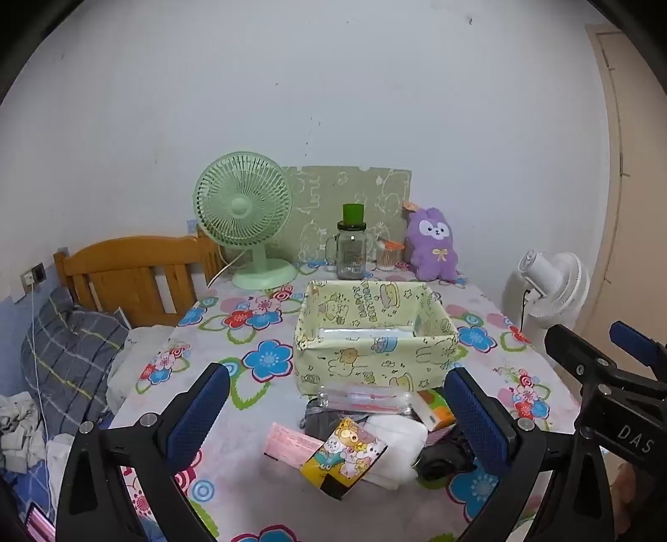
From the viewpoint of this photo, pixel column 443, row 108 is 61.1 centimeters away.
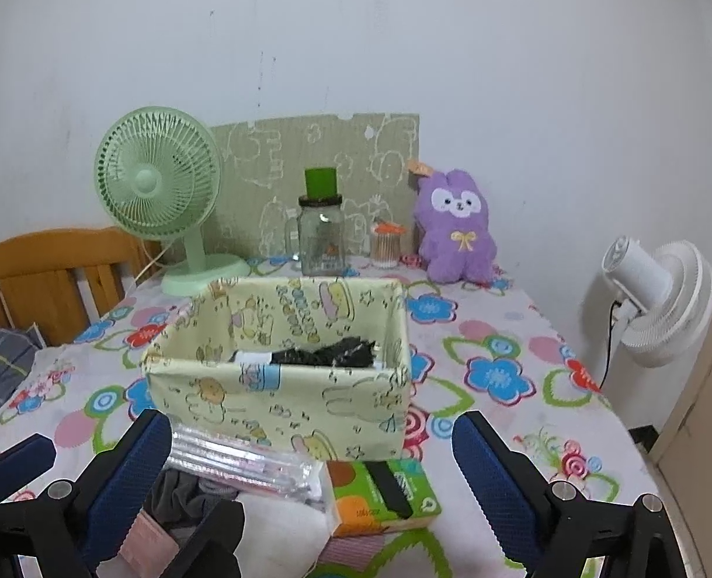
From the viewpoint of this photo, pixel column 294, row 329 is 36.9 centimeters away.
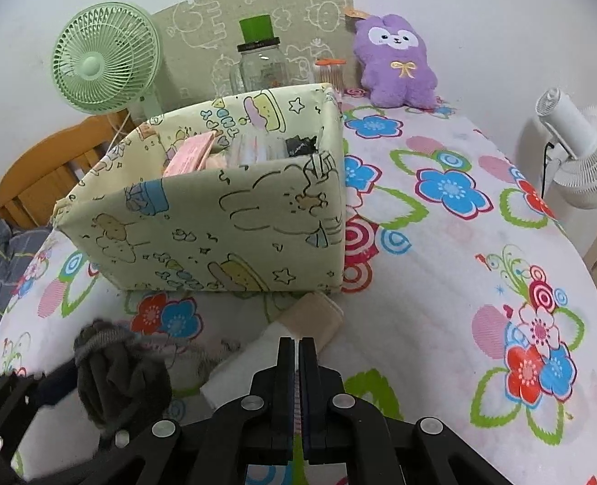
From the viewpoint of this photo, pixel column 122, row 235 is 15.3 centimeters away.
